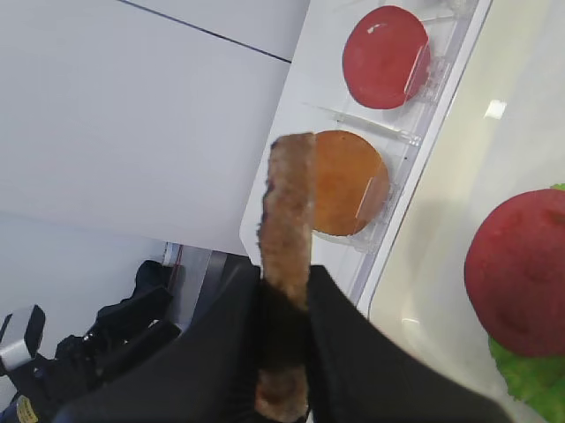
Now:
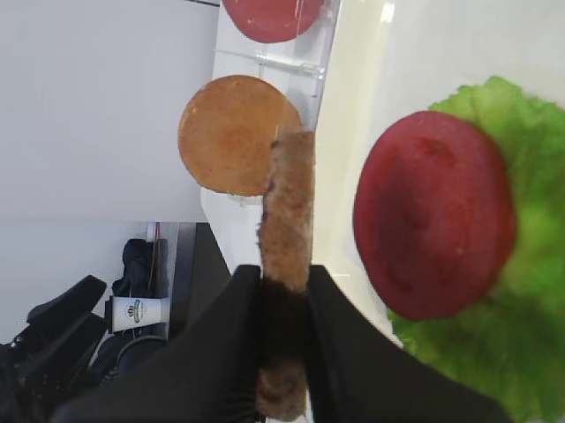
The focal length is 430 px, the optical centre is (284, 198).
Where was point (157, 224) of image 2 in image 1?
[180, 248]
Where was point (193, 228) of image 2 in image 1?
[223, 259]
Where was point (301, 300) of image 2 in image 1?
on the gripper
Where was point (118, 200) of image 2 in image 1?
[164, 221]
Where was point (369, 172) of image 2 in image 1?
[487, 231]
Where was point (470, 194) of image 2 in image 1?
out of view
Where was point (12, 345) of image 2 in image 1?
[85, 338]
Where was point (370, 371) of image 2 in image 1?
on the gripper
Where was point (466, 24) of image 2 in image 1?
out of view
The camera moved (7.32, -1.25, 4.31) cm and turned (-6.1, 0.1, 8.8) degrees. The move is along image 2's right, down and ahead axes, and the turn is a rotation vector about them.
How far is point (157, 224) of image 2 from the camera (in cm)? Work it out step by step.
In image 1: (180, 248)
Lens distortion: small
With the camera's turn undone = (180, 248) rotated by (6.1, -0.1, -8.8) degrees = (185, 217)
Shift in x = 185 - 157 = 28 px
Pixels from centre = 185 - 284 = -99 px
Depth = (focal length * move right - pixels from centre * move ahead) / shift = (430 * 7.32 - (-99) * 4.31) / 28 = (3147.6 - (-426.69)) / 28 = 3574.29 / 28 = 127.7 cm
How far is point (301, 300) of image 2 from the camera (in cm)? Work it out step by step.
In image 1: it moves with the camera, so can't triangulate
Depth by eye ≈ 10.7 cm
